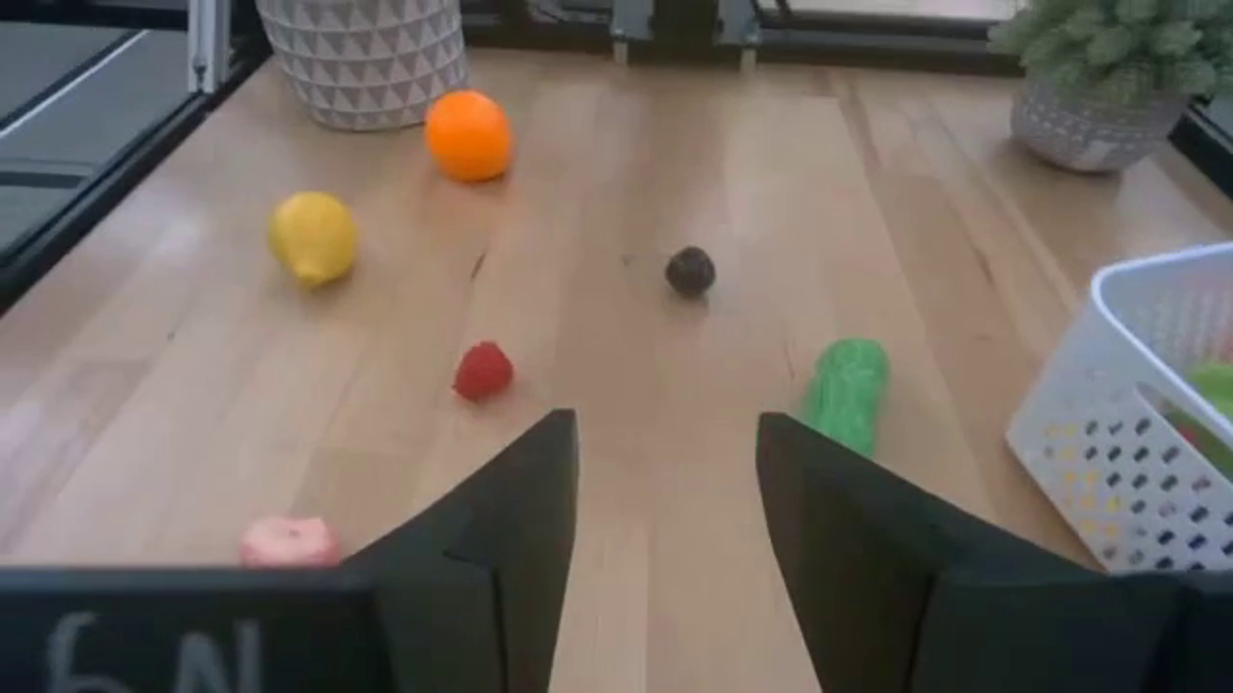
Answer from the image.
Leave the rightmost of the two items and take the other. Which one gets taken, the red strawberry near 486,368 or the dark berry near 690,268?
the red strawberry
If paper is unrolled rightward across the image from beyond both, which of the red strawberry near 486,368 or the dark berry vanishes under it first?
the red strawberry
